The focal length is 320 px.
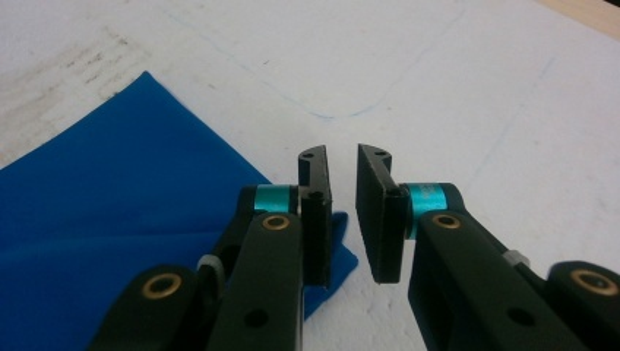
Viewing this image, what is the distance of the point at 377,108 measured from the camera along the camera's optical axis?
0.20m

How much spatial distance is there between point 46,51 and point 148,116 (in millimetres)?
100

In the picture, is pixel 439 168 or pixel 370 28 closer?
pixel 439 168

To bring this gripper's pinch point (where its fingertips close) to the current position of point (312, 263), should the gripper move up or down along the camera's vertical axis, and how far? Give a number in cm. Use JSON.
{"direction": "down", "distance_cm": 1.7}

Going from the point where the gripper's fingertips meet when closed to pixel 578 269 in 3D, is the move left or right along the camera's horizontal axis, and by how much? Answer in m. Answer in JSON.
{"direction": "right", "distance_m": 0.041}

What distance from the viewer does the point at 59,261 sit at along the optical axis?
148mm

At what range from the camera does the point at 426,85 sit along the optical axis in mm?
206

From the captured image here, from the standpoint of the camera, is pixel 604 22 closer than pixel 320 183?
No

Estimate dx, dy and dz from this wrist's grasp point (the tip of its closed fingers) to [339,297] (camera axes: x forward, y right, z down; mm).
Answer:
(35, 5, 51)

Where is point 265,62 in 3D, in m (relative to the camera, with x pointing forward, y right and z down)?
(0.212, -0.029, -0.075)

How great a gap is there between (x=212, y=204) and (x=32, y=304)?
87 millimetres

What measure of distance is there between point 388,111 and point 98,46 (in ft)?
0.66

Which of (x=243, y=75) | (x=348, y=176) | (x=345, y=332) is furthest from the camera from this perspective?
(x=243, y=75)

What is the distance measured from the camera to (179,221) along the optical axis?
0.510 ft

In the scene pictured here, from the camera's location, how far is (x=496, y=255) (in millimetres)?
61

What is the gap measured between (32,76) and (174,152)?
0.390 feet

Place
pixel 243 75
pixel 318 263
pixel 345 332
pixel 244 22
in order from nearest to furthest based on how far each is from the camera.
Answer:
pixel 318 263
pixel 345 332
pixel 243 75
pixel 244 22

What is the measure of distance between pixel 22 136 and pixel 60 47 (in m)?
0.07

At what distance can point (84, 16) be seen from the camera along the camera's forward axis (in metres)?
0.23

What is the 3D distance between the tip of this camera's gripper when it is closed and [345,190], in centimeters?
6.0

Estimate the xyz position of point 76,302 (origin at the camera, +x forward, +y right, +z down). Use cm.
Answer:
(13.9, -10.2, 5.6)

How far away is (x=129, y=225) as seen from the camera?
155mm

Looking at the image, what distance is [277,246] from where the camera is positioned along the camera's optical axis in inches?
2.61

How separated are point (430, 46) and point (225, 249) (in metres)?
0.21

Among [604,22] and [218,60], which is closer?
[218,60]

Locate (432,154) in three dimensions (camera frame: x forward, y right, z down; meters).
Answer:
(0.183, 0.071, -0.012)

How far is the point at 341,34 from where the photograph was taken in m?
0.23
